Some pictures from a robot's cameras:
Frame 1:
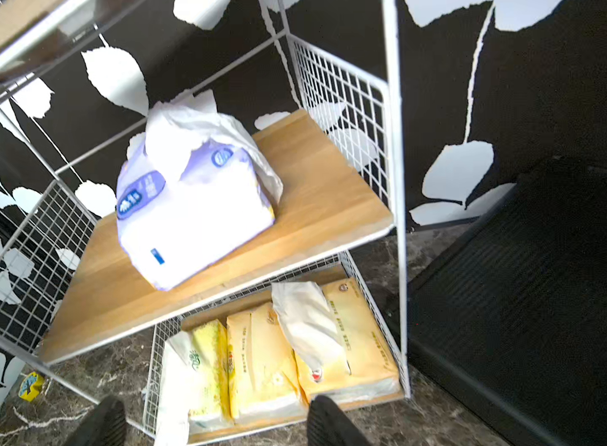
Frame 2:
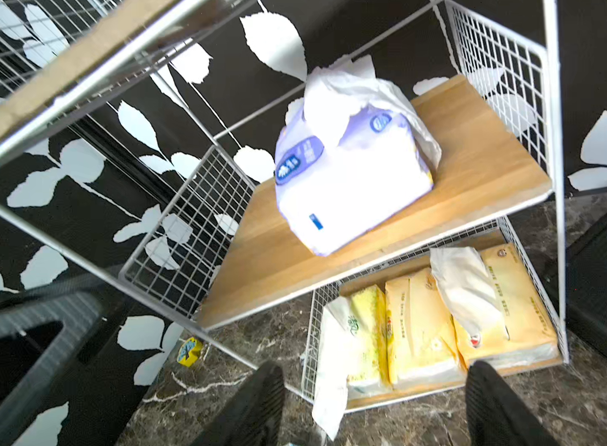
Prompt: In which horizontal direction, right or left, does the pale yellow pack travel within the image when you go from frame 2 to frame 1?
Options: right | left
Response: left

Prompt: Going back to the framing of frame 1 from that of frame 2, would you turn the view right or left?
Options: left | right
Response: right

